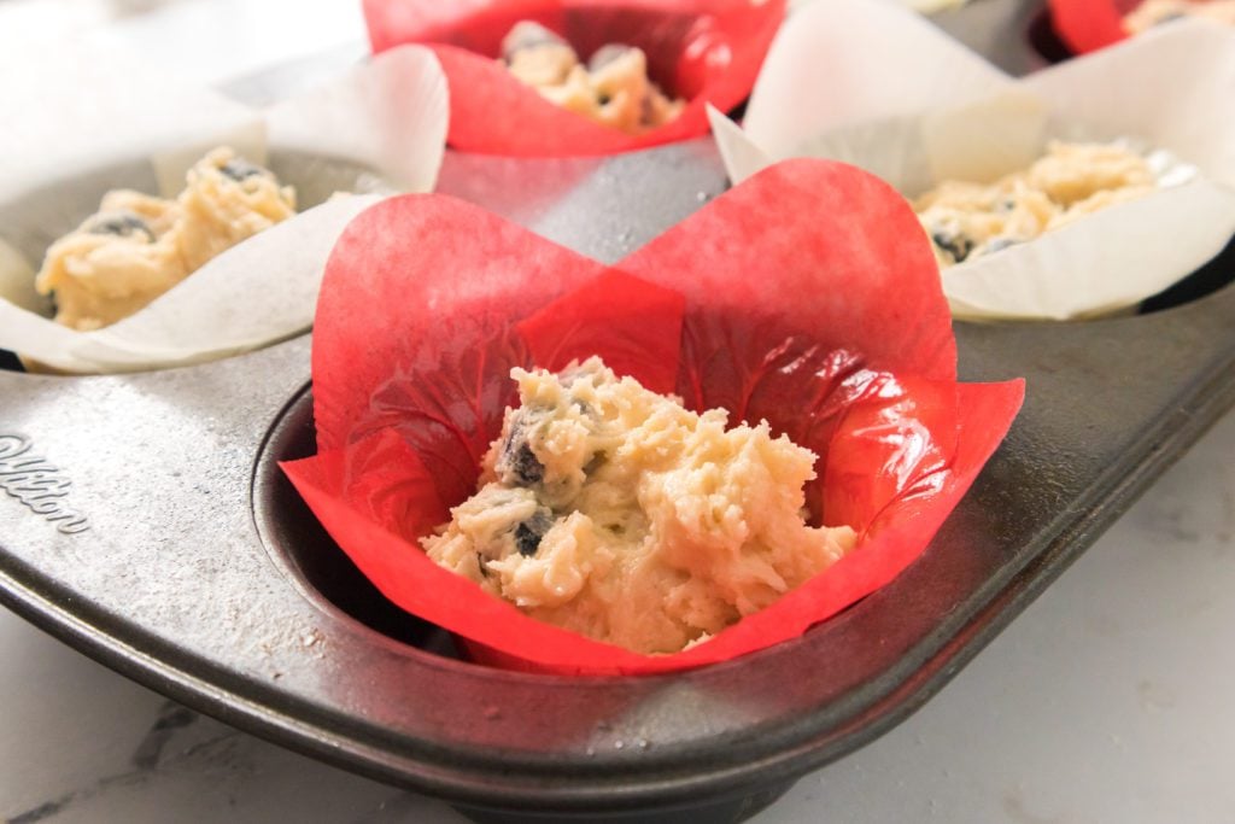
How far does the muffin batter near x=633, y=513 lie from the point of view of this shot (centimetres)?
From the lens, the muffin batter near x=633, y=513 is about 20.7 cm away.
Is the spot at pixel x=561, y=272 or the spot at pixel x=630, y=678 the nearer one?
Of the spot at pixel x=561, y=272 and the spot at pixel x=630, y=678, the camera is closer to the spot at pixel x=630, y=678.
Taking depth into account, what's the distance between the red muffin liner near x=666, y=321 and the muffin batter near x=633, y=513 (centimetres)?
The straight-line distance between the red muffin liner near x=666, y=321 and the muffin batter near x=633, y=513 is 3.2 cm.
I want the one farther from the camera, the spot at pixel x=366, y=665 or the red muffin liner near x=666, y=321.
Of the two, the spot at pixel x=366, y=665 and the red muffin liner near x=666, y=321, the farther is the red muffin liner near x=666, y=321.
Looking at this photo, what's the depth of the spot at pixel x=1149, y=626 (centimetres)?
From the viewpoint of this photo, the spot at pixel x=1149, y=626 is 22.8 cm away.
